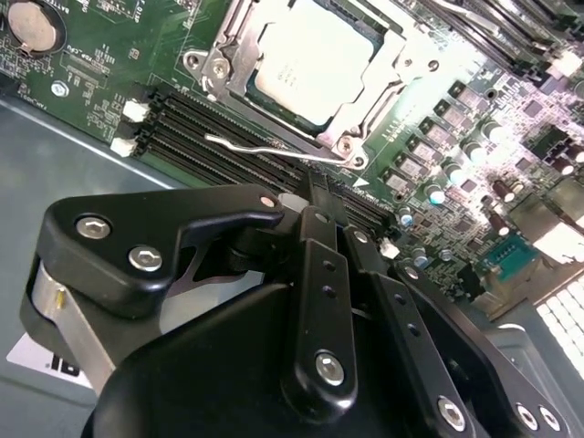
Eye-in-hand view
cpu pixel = (310, 59)
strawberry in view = NO
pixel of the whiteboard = not in this picture
